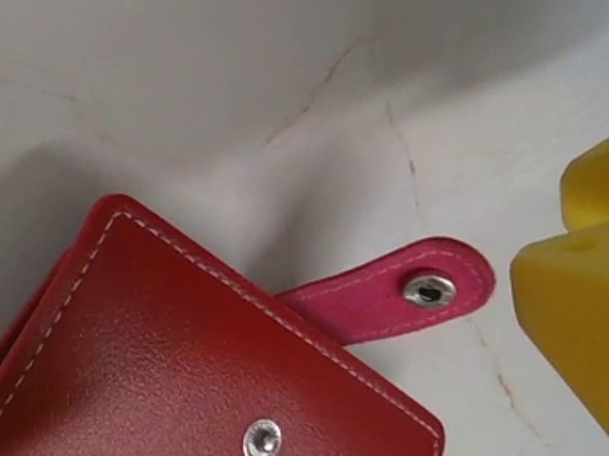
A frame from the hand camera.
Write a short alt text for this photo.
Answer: Red wallet with its snap strap open
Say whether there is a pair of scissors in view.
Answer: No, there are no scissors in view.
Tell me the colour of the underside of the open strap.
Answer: The underside of the strap is pink.
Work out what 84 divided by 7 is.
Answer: 84 divided by 7 is 12.
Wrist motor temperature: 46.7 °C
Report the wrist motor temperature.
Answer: 46.7 °C
What's the z-distance of the matching stud at (260, 439) from the camera? Give it in cm.
Answer: 13.6
